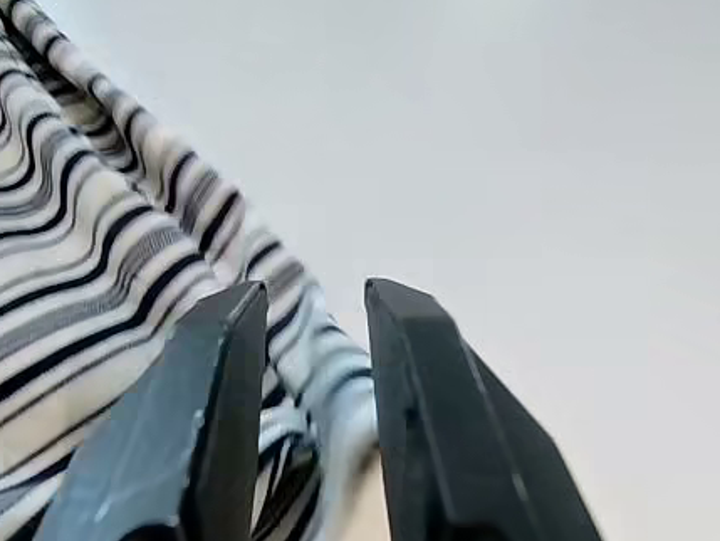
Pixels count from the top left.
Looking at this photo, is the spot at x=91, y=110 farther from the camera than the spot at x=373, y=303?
yes

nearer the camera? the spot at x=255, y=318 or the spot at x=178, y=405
The spot at x=178, y=405, it seems.

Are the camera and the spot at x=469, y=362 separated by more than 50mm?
yes

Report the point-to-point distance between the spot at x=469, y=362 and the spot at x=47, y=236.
About 135mm.

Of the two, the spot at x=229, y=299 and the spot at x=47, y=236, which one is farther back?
The spot at x=47, y=236 is the farther one.

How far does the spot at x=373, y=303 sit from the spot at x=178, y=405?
40mm or so.

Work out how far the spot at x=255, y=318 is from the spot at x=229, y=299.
~6mm

